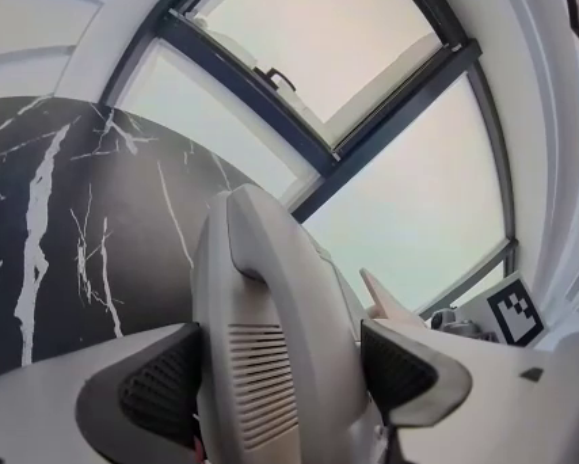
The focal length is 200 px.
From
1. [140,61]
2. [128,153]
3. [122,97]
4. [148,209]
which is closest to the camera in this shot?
[148,209]

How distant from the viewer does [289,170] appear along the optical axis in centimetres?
85.6

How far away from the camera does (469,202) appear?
1059 mm

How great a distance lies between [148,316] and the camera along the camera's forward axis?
13.7 centimetres

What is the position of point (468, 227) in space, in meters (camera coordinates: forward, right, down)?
(1.173, 1.248, -0.023)

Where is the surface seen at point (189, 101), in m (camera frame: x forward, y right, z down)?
(0.649, -0.382, -0.500)

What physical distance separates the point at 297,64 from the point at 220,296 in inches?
33.85

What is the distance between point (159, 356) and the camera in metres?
0.071

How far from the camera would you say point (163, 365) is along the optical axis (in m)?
0.072

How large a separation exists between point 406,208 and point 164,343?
3.870 ft

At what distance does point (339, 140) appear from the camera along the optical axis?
806 millimetres

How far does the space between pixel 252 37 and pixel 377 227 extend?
1.046 m

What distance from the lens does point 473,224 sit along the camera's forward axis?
3.829ft

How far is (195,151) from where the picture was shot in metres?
0.393

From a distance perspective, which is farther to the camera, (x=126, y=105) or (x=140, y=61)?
(x=126, y=105)

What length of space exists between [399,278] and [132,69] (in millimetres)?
1843

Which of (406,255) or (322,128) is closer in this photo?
(322,128)
